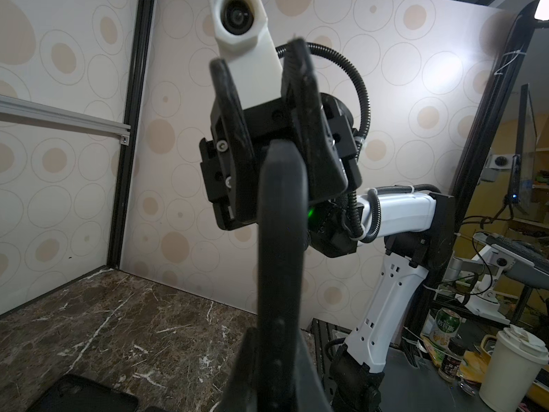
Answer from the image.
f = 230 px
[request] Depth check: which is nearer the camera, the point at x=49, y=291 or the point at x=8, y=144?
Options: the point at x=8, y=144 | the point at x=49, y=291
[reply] the point at x=8, y=144
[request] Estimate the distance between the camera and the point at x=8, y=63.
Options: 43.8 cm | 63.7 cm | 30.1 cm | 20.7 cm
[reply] 43.8 cm
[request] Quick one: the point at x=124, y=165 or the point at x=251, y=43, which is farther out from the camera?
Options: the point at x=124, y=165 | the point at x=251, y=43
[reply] the point at x=124, y=165
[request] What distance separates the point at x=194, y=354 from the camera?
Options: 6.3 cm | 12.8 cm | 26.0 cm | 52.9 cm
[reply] 52.9 cm
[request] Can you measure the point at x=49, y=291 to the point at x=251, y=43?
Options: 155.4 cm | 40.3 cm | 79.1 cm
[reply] 79.1 cm
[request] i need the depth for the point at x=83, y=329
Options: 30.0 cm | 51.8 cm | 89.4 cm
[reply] 51.8 cm
